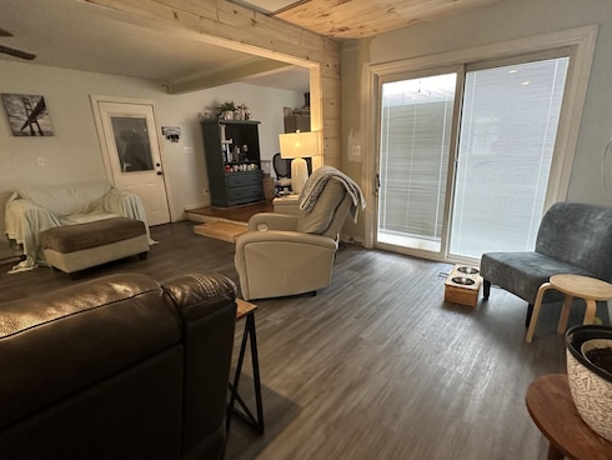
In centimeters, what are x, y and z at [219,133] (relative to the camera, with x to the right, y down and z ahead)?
(-159, -177, 586)

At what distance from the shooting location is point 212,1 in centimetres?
247

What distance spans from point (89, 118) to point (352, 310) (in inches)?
190

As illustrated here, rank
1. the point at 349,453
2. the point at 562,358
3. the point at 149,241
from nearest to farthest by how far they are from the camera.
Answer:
the point at 349,453, the point at 562,358, the point at 149,241

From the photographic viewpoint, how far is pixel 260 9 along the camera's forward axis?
9.15 feet

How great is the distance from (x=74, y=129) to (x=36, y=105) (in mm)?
466

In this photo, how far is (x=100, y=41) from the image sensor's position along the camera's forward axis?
347 cm

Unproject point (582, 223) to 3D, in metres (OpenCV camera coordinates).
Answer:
(2.09, -0.05, 2.28)

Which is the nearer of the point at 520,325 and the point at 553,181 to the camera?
the point at 520,325

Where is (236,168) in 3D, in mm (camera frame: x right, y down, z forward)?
(-1365, -1215, 6277)

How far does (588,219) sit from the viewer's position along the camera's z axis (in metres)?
2.25

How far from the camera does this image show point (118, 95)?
4999 millimetres

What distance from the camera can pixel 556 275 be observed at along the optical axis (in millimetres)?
2046

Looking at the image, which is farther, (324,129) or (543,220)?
(324,129)

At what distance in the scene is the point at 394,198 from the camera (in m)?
3.76

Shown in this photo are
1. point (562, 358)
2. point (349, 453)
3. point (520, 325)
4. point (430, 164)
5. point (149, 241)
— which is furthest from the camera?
point (149, 241)

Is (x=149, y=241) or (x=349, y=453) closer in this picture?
(x=349, y=453)

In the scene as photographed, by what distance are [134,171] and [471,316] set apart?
17.6ft

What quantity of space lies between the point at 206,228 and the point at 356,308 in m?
3.26

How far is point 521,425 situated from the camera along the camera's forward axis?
1.43 metres

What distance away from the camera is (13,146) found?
4107 mm

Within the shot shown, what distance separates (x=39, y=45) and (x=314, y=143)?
124 inches

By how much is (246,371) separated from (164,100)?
5200 mm
